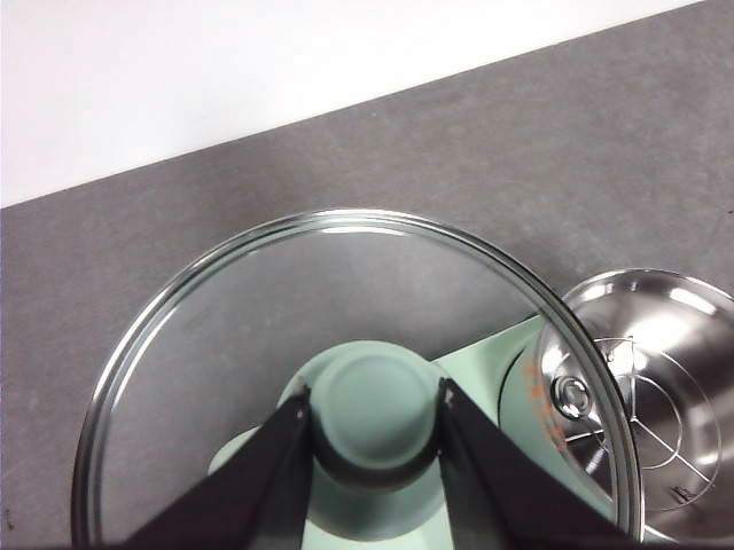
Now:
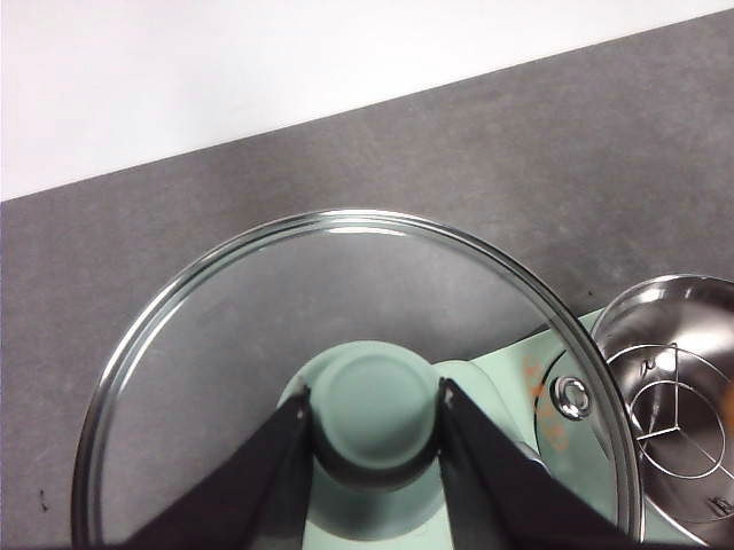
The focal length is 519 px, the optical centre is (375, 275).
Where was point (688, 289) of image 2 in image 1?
[634, 282]
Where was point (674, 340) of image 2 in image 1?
[631, 333]
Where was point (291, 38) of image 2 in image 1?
[248, 47]
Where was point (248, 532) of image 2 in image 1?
on the gripper
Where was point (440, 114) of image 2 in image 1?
[404, 117]
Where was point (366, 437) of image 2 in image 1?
moved
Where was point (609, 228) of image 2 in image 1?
[571, 225]
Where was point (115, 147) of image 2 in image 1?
[75, 161]
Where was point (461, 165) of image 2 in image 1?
[425, 168]
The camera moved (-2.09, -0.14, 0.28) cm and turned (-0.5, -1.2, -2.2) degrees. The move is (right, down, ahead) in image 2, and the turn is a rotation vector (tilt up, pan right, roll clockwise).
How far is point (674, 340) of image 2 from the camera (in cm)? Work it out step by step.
Same point in image 1: (631, 333)
Lens distortion: small
Without the rotation = (631, 333) rotated by (0.5, 1.2, 2.2) degrees = (642, 339)
Shift in x = 642 - 674 = -32 px
Pixels from centre = 642 - 375 = 267 px
Depth = (focal length * move right - pixels from centre * move ahead) / shift = (519 * (-2.09) - 267 * 0.28) / (-32) = (-1084.71 - 74.76) / (-32) = -1159.47 / (-32) = 36.2 cm
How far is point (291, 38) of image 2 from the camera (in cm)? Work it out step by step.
Same point in image 1: (248, 47)
Lens distortion: small
Without the rotation = (248, 47) rotated by (0.5, 1.2, 2.2) degrees = (268, 38)
Shift in x = 268 - 291 = -23 px
Pixels from centre = 268 - 375 = -107 px
Depth = (focal length * move right - pixels from centre * move ahead) / shift = (519 * (-2.09) - (-107) * 0.28) / (-23) = (-1084.71 - (-29.96)) / (-23) = -1054.75 / (-23) = 45.9 cm
